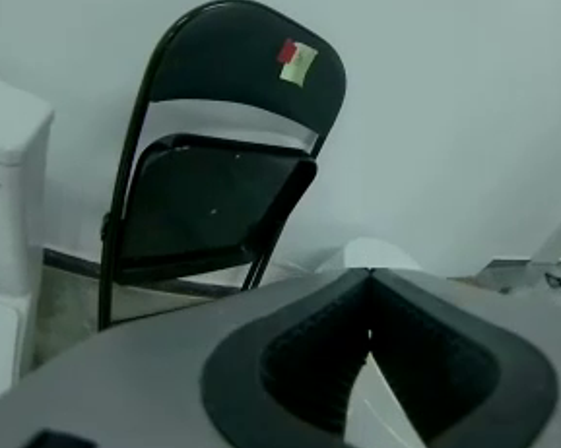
Operator: From where the camera is, is the chair at <226, 167> the more distant one compared to point <420, 210>? Answer yes or no.
Robot: No
Operator: please estimate depth for point <474, 72>
(in inches) Roughly is fine. Leave out the unit.
Robot: 26
Operator: What's the distance from my viewpoint to point <492, 200> (inches)? Roughly is fine. Leave out the unit.
Robot: 48
